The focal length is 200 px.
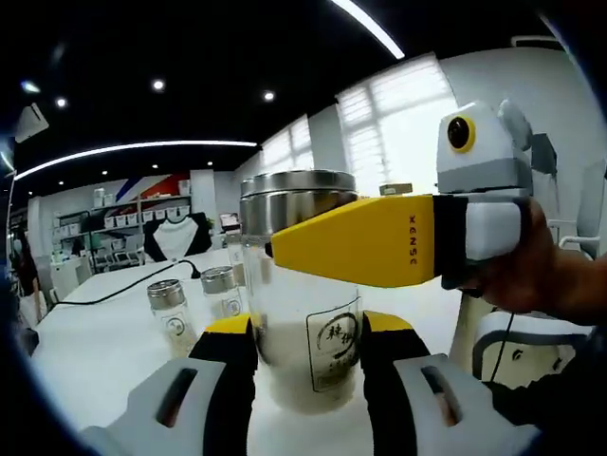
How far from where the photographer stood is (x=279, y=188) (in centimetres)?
6.5

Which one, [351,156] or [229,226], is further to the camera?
[229,226]

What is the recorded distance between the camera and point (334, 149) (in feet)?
9.191

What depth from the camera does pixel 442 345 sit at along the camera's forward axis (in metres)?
0.135

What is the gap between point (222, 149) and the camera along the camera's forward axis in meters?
4.532

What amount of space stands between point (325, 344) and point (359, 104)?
9.758 ft

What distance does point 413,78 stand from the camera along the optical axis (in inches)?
67.14

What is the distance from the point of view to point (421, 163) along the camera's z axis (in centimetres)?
195.3

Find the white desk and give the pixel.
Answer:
(95,361)

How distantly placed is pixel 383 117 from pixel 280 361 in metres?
2.727

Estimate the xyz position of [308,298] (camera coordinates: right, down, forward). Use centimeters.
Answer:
(0.0, 2.7, 7.0)

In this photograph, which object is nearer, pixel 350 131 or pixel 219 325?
pixel 219 325

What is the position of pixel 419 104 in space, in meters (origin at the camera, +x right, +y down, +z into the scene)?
(1.300, -1.433, 1.779)

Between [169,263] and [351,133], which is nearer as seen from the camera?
[169,263]

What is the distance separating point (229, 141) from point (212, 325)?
416.5 cm

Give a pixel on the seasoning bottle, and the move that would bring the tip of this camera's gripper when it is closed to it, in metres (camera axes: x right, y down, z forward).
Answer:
(302,313), offset (0.000, -0.017, -0.054)

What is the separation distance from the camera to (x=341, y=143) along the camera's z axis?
268.6cm

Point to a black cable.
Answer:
(118, 294)

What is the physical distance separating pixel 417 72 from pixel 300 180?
9.162 feet

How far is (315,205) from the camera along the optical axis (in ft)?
0.218
